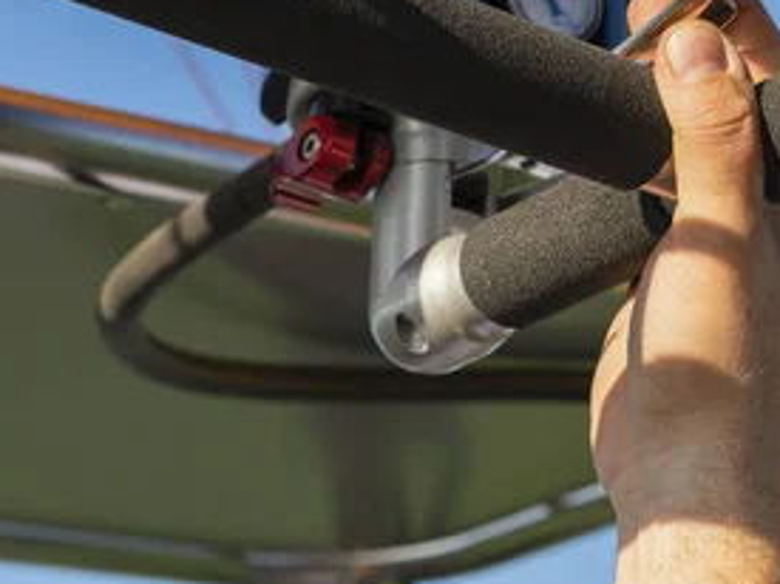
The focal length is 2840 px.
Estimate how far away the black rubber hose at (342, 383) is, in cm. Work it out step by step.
Opposite edges: (251, 164), (582, 399)
Real size ≈ 15.8 cm
Apparent size = √((582 − 251)² + (399 − 164)²) = 406 px
Depth = focal length × real size / apparent size = 2840 × 15.8 / 406 = 110.5 cm
